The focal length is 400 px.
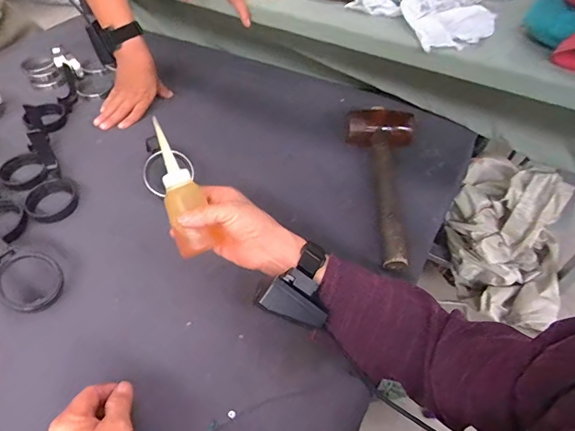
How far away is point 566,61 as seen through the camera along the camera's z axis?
47.7 centimetres

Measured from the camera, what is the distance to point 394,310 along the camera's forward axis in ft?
1.35

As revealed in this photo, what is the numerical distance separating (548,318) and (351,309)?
557 millimetres

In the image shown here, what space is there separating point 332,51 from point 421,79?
0.14 m

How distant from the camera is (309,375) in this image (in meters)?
0.42

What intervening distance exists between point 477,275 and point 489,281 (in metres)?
0.03

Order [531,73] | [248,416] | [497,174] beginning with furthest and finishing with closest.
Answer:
1. [497,174]
2. [531,73]
3. [248,416]

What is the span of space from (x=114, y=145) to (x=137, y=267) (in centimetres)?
26.3

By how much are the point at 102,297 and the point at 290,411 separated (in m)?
0.25

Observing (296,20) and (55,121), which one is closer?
(296,20)

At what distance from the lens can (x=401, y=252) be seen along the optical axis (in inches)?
19.69

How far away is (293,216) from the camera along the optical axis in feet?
1.82

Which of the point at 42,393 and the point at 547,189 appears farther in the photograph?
the point at 547,189

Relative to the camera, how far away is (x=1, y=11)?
2.678 ft

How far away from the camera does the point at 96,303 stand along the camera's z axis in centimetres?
45.6

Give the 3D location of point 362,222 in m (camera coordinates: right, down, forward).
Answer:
(0.095, 0.009, 0.523)

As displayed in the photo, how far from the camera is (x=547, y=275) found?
0.84 meters

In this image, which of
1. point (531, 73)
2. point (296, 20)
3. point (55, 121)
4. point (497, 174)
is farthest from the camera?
point (497, 174)

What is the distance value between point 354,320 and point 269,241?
0.12 meters

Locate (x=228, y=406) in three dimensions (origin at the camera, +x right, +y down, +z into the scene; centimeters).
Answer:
(-6.0, 19.1, 39.6)

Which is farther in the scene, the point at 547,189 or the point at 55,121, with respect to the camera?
the point at 547,189

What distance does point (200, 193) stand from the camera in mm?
433

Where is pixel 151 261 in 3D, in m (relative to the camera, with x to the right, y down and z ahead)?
(-0.174, 0.059, 0.500)
